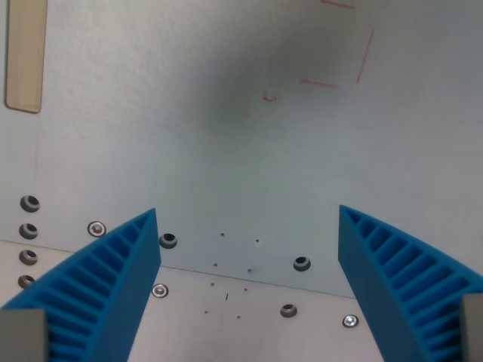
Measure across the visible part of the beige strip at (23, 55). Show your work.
True size ~ 3.4 cm
Edge pixels: (5, 55), (43, 57)
Size in pixels = sqrt((43 - 5)**2 + (57 - 55)**2) = 38 px
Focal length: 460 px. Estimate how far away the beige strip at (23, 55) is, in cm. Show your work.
Depth = focal length * true size / size in pixels = 460 * 3.4 / 38 = 41.2 cm
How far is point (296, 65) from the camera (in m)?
0.42
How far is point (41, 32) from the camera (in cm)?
40.3
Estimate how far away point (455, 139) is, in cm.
46.0
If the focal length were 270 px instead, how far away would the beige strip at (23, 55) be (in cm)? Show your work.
Depth = focal length * true size / size in pixels = 270 * 3.4 / 38 = 24.2 cm
